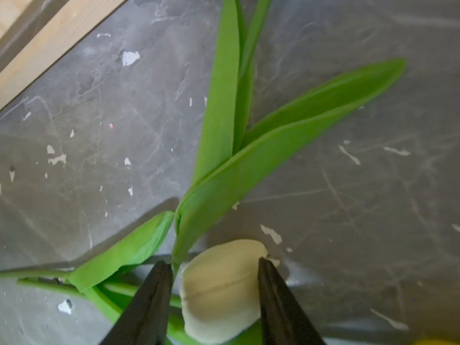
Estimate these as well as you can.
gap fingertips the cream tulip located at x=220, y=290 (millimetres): 8
